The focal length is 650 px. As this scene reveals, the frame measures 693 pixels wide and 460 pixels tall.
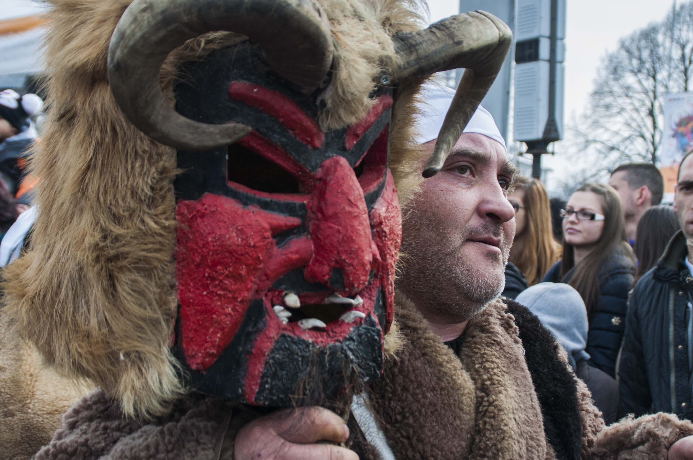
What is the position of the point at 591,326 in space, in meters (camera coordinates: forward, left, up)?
(3.57, -1.39, -0.55)

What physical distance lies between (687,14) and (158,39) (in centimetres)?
2994

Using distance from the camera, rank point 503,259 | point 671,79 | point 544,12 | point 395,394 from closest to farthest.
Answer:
point 395,394 < point 503,259 < point 544,12 < point 671,79

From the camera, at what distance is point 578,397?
1.98 meters

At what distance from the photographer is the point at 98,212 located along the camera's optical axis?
1.13 metres

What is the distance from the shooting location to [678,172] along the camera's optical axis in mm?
3235

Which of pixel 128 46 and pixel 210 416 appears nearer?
pixel 128 46

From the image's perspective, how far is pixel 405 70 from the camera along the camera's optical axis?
1.22 metres

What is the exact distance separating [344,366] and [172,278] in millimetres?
330

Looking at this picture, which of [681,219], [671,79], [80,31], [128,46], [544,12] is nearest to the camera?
[128,46]

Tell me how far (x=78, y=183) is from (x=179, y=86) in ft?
0.81

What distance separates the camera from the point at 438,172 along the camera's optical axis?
178 cm

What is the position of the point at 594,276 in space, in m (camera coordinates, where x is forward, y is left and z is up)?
(3.75, -1.47, -0.28)

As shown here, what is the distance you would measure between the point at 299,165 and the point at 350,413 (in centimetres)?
63

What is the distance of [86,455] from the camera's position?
1219mm

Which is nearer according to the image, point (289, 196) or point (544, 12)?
point (289, 196)

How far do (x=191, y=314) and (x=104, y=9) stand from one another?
1.77 feet

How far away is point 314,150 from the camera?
43.4 inches

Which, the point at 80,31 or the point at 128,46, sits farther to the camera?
the point at 80,31

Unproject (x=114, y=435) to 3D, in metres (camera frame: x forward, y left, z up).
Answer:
(1.22, 0.43, -0.38)

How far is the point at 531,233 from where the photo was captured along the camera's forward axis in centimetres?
447

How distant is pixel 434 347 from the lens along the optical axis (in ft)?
5.30

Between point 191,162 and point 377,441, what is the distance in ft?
2.54
